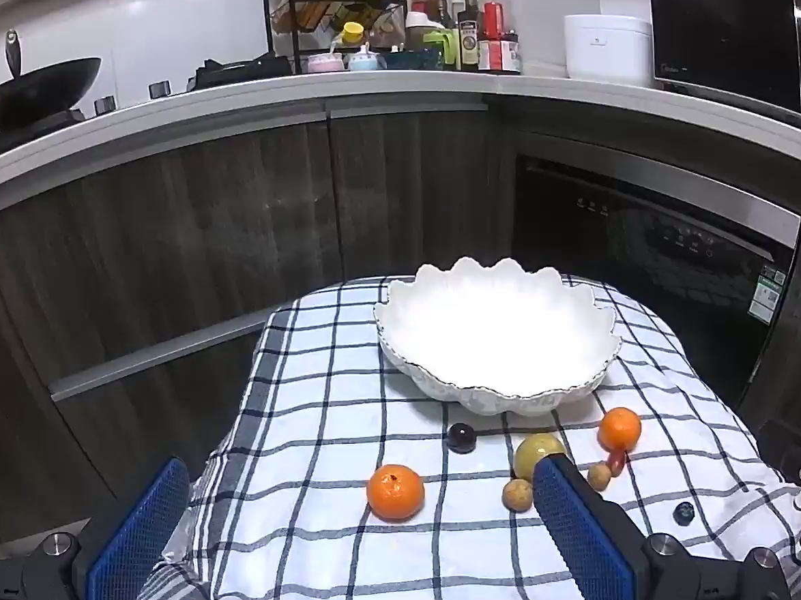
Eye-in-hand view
Input: I'd like to know the width of the orange @ (397, 490). In centimetres, please. Round it.
Output: ~5cm
Input: Could you figure out which of the wok and the orange @ (397, 490) is farther away?
Output: the wok
